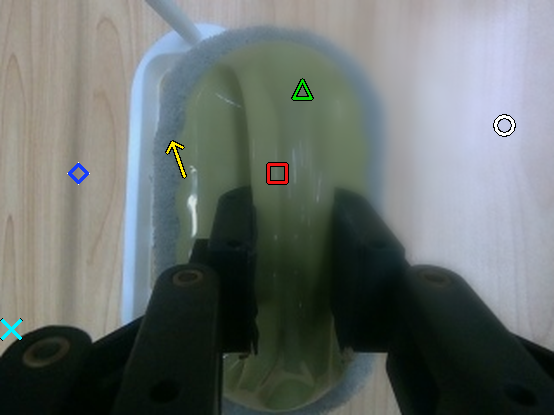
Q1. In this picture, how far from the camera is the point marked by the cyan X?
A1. I'd estimate 8.6 inches.

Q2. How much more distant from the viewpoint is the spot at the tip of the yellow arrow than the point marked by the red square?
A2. That's about 0.8 inches.

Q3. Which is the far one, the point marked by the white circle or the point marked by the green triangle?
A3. My answer is the point marked by the white circle.

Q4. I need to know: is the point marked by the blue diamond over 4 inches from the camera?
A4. yes

